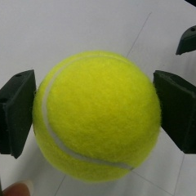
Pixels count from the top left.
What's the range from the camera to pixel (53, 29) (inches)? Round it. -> 7 inches
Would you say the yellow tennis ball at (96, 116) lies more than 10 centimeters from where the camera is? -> no
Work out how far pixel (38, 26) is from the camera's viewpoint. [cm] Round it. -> 18 centimeters
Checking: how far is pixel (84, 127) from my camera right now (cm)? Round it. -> 6 centimeters
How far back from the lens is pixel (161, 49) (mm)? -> 220 millimeters
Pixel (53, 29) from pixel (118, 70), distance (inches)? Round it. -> 6 inches
